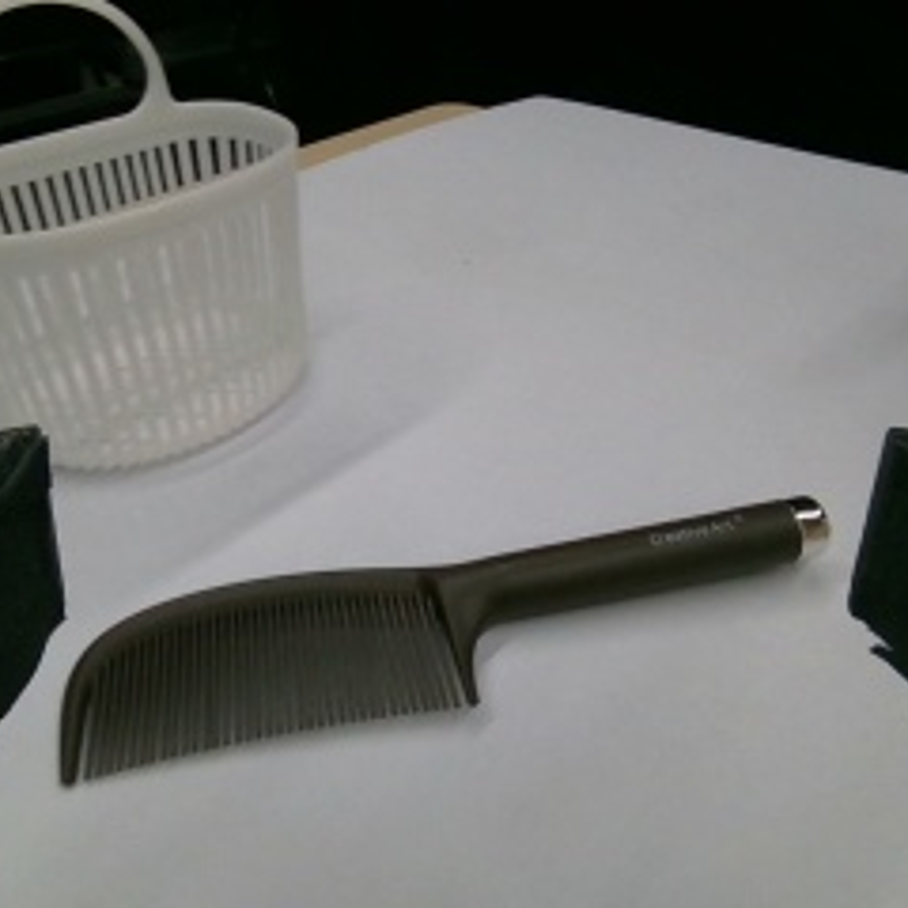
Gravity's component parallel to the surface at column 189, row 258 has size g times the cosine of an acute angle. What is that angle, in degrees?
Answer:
7
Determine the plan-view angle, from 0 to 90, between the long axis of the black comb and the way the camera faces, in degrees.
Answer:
75
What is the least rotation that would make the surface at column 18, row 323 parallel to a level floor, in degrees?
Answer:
84
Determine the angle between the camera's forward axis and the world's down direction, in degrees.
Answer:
52
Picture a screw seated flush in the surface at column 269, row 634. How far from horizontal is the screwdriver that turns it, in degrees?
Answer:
79
